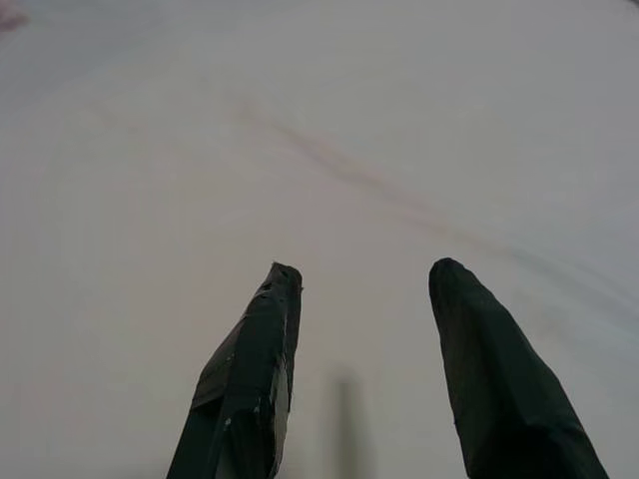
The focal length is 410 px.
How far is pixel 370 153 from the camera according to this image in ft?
1.074

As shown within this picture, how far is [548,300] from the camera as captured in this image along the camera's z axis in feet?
0.768

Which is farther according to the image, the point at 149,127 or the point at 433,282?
the point at 149,127

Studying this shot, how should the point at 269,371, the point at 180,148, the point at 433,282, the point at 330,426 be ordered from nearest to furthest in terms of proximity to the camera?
the point at 269,371, the point at 433,282, the point at 330,426, the point at 180,148

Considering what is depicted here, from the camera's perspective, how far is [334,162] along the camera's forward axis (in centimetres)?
32.0

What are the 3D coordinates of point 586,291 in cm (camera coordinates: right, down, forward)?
(15.4, 3.1, 23.9)

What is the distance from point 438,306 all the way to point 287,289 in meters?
0.038

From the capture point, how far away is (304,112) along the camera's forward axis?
372 millimetres

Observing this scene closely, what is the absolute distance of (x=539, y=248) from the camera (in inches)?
10.22

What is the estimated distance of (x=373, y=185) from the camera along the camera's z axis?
30.0 centimetres

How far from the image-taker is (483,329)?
0.242ft

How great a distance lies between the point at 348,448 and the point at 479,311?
0.420 ft

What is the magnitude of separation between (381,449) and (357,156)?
215mm

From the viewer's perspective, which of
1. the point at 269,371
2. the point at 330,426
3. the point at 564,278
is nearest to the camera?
the point at 269,371

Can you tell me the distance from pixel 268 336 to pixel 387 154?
274 millimetres

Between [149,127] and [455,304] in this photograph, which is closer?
[455,304]

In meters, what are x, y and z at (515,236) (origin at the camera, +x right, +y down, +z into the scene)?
(0.126, -0.002, 0.267)

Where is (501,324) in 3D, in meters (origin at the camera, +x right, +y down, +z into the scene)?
(0.032, 0.016, 0.074)

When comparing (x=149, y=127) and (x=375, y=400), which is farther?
(x=149, y=127)

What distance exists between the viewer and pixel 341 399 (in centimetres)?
19.0

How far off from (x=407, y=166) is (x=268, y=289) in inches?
9.77

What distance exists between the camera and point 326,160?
322 mm

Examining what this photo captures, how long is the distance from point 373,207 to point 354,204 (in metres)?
0.013
